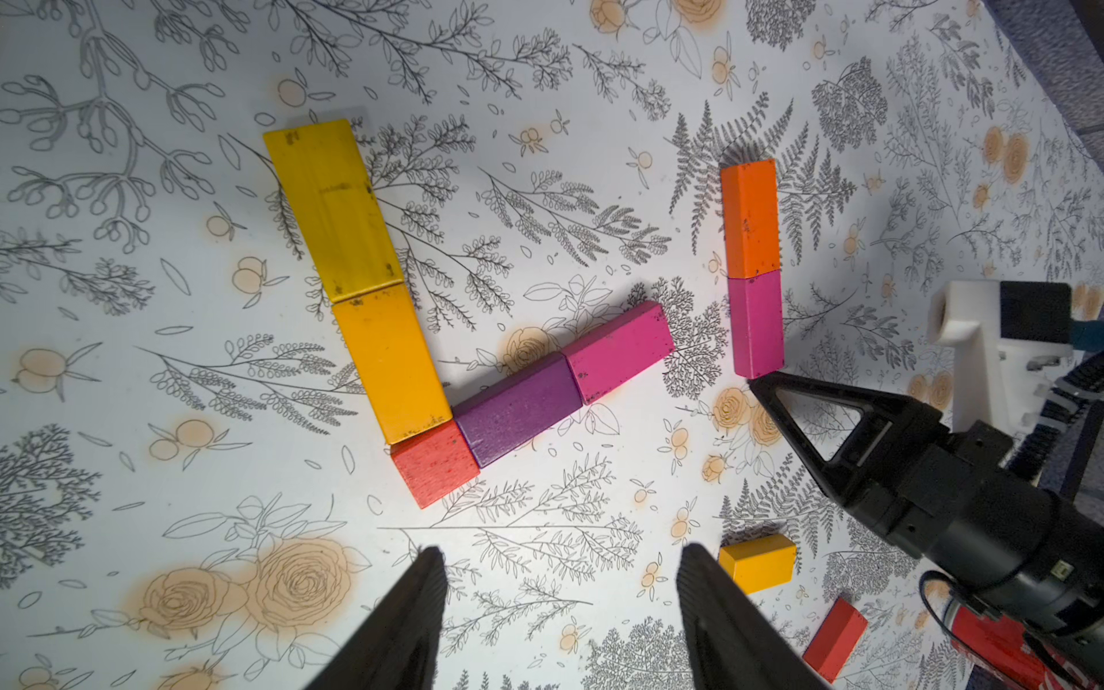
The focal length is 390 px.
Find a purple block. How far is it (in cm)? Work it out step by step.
Position in the image: (508, 413)
Edges: (465, 439), (573, 378)
Size in pixels = √((573 − 465)² + (439 − 378)²) = 124 px
Physical size ≈ 5.9 cm
Depth = focal length × physical size ÷ size in pixels = 390 × 5.9 ÷ 124 = 18.6 cm
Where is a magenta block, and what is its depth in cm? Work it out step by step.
Position in the image: (753, 293)
Edges: (754, 277), (760, 375)
Size in pixels = √((760 − 754)² + (375 − 277)²) = 98 px
Physical size ≈ 5.8 cm
Depth = focal length × physical size ÷ size in pixels = 390 × 5.8 ÷ 98 = 23.1 cm
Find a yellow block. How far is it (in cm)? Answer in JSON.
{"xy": [316, 154], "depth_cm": 14.3}
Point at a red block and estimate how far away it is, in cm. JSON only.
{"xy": [841, 631], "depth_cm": 33.4}
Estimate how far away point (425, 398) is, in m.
0.17
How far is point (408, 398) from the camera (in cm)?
16.7
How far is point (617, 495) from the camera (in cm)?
23.6
